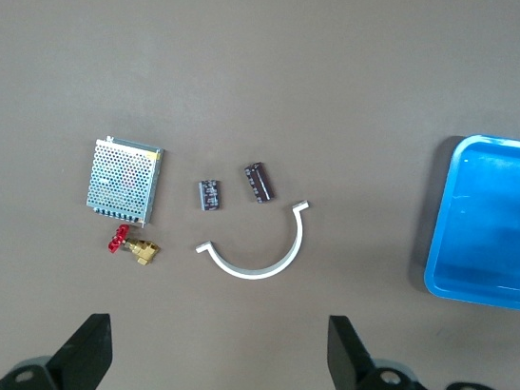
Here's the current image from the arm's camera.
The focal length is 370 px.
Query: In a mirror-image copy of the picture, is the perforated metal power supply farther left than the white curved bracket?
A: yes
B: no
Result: B
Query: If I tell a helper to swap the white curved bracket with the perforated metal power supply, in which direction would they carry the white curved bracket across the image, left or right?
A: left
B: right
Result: A
